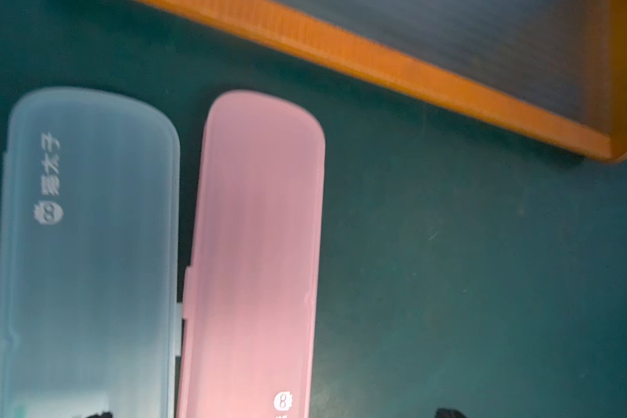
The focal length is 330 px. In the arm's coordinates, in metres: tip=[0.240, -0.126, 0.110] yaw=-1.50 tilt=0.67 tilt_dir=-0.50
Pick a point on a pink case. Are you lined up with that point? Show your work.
Pink case: pixel (249, 287)
Where the gripper would land, going straight down: (212, 345)
Error right in the picture: about 0.020 m
Error up in the picture: about 0.028 m
Picture right, in the arm's axes = (cos(yaw), sin(yaw)) = (cos(-1.50), sin(-1.50)) = (0.071, -0.997)
Picture up, in the arm's axes = (-sin(yaw), cos(yaw)) = (0.997, 0.071)
Move = error right * picture right + error up * picture up = 0.020 * (0.071, -0.997) + 0.028 * (0.997, 0.071) = (0.029, -0.018) m
Target = tip + move = (0.240, -0.126) + (0.029, -0.018) = (0.269, -0.144) m
Distance to move = sqrt(0.029^2 + (-0.018)^2) = 0.034 m
Lined up (within 0.02 m)? 0.034 >= 0.02, so no
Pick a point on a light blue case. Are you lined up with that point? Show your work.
Light blue case: pixel (86, 325)
Where the gripper would land, going straight down: (212, 345)
Error right in the picture: about -0.058 m
Error up in the picture: about 0.013 m
Picture right, in the arm's axes = (cos(yaw), sin(yaw)) = (cos(-1.50), sin(-1.50)) = (0.071, -0.997)
Picture up, in the arm's axes = (-sin(yaw), cos(yaw)) = (0.997, 0.071)
Move = error right * picture right + error up * picture up = -0.058 * (0.071, -0.997) + 0.013 * (0.997, 0.071) = (0.009, 0.059) m
Target = tip + move = (0.240, -0.126) + (0.009, 0.059) = (0.249, -0.067) m
Distance to move = sqrt(0.009^2 + 0.059^2) = 0.060 m
Lined up (within 0.02 m)? 0.060 >= 0.02, so no
